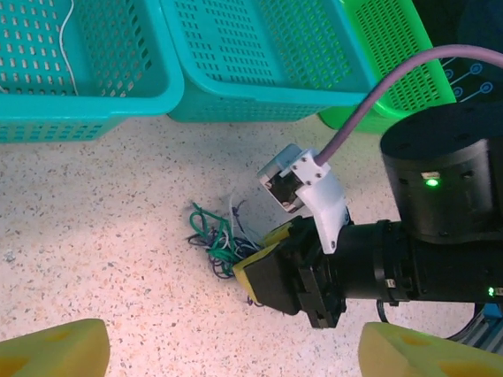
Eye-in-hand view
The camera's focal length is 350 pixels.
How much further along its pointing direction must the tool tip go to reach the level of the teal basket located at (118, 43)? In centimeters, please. That'd be 25.7 centimeters.
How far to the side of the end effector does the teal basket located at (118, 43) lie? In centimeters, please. 10.1 centimeters to the left.
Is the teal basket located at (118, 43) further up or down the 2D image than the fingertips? In the 2D image, the teal basket located at (118, 43) appears further up.
